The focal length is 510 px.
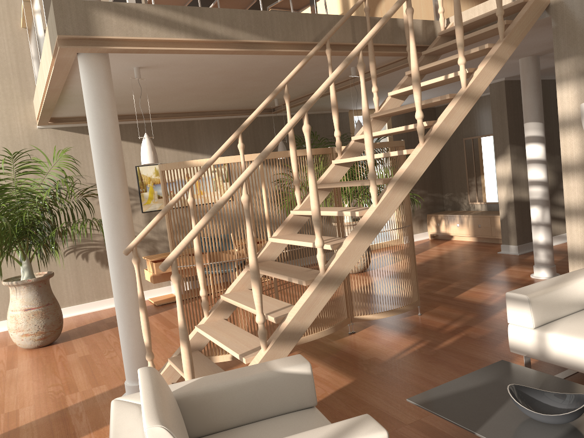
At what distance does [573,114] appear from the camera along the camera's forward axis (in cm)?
374

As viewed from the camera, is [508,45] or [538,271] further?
[538,271]

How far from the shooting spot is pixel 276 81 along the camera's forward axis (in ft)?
18.2

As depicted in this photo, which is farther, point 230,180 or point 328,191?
point 230,180

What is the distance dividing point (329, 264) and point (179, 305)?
0.89 metres

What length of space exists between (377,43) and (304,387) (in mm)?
3109

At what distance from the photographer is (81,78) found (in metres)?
3.40

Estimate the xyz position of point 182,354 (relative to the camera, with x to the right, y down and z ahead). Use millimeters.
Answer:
(-538, 667, 2490)

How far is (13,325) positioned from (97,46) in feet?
10.3

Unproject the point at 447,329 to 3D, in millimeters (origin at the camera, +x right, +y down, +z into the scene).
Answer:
(1314, 938, 4275)

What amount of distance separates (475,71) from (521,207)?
4091 mm

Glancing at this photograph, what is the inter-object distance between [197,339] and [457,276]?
3.73m

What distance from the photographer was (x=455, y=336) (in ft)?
13.5

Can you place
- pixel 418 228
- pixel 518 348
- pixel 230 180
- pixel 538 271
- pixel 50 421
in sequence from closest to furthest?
pixel 518 348 < pixel 50 421 < pixel 538 271 < pixel 230 180 < pixel 418 228

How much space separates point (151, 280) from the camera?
644 cm

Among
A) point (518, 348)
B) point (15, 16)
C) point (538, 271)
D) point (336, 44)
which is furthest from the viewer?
point (15, 16)

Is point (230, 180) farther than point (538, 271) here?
Yes

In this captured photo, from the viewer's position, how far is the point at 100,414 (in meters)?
3.41

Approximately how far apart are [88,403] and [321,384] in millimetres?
1676

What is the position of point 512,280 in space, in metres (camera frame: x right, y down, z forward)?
(2.46, 0.68, 5.64)

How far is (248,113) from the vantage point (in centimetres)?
741

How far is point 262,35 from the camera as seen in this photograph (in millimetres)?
3812

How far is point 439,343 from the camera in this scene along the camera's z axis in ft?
13.1
